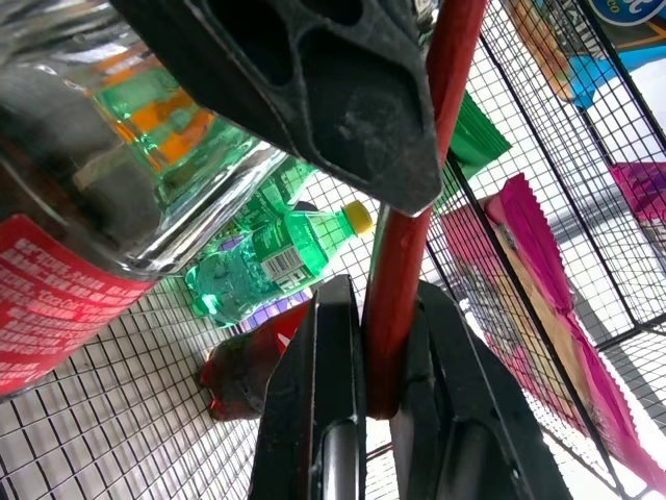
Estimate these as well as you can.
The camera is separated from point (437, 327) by 7.5 cm.
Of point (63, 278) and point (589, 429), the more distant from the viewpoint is point (589, 429).
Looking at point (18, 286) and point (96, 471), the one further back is point (96, 471).
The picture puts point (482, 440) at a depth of 5.9 cm.
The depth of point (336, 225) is 33.2 cm.
